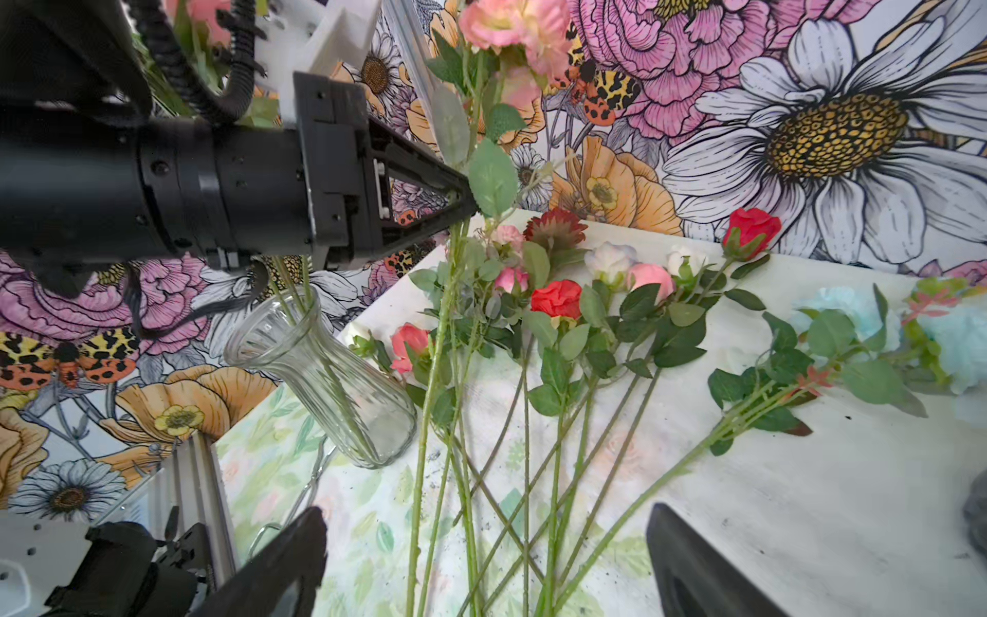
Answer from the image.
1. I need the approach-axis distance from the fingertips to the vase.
About 24.0 centimeters
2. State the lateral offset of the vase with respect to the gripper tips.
14.2 centimeters to the left
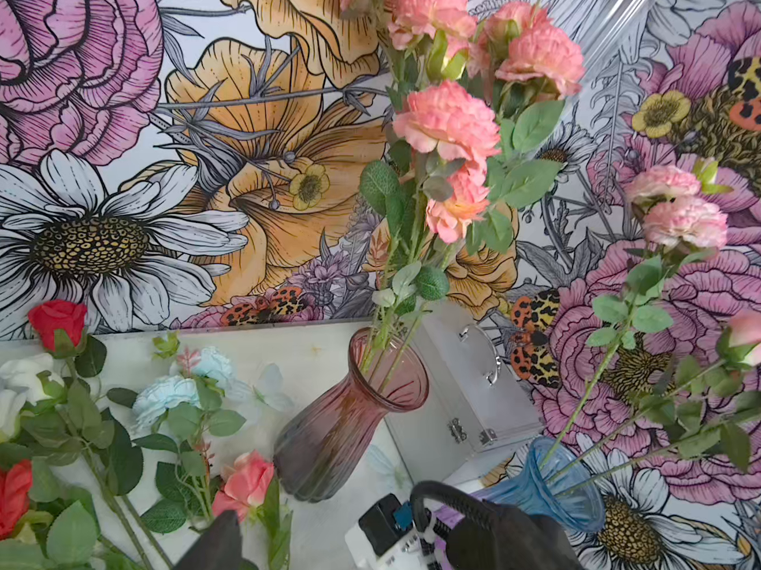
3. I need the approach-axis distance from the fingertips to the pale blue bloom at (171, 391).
About 28.7 centimeters
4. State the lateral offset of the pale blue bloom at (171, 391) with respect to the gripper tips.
22.4 centimeters to the left
